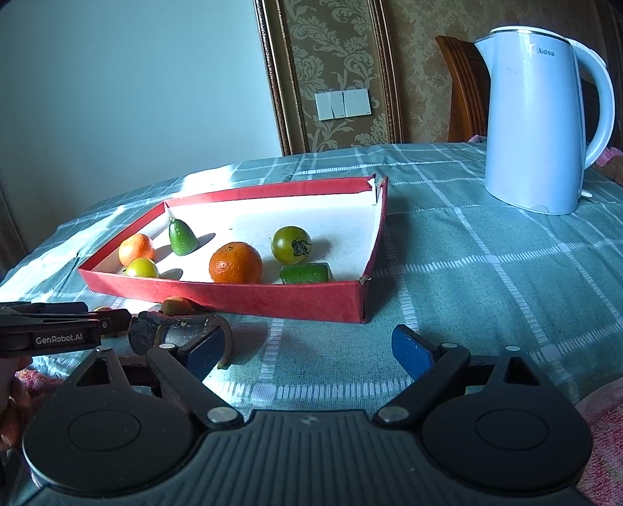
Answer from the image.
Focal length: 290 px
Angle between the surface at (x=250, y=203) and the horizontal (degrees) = 68
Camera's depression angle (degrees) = 31
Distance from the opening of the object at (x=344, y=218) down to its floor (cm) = 3
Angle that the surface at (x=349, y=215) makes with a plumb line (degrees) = 87
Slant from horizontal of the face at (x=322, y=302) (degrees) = 85
